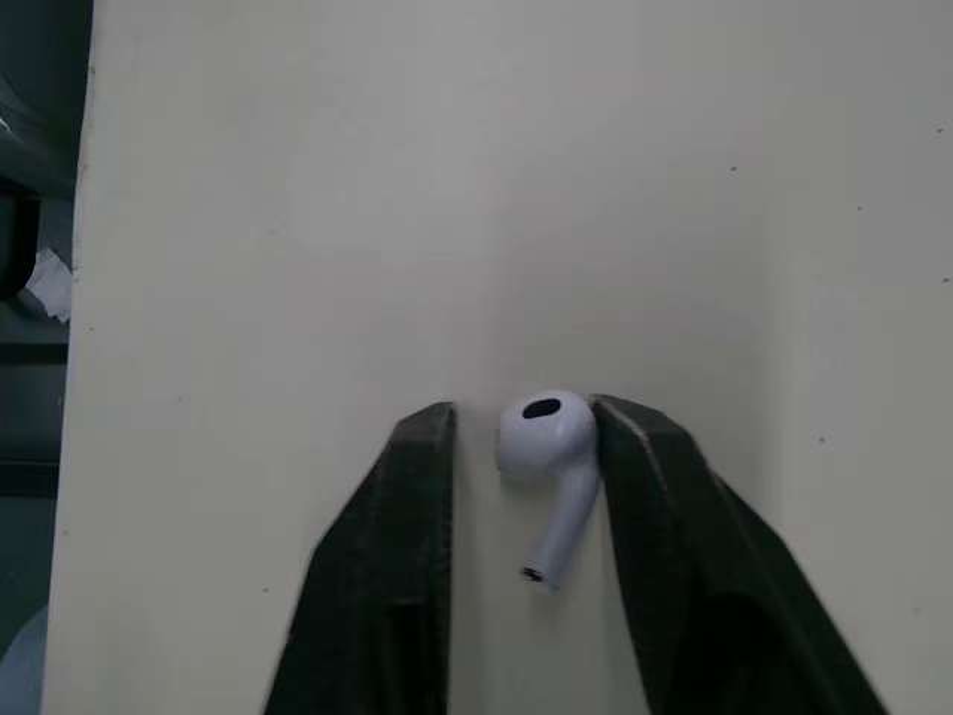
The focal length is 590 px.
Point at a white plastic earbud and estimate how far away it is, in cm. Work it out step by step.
Location: (547, 435)
Opposite edges: (543, 392), (556, 589)
Apparent size = √((556 - 543)² + (589 - 392)²) = 197 px
Actual size ≈ 3.2 cm
Depth = focal length × actual size / apparent size = 590 × 3.2 / 197 = 9.6 cm
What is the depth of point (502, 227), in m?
0.103
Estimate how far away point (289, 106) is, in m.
0.105
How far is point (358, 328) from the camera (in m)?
0.104
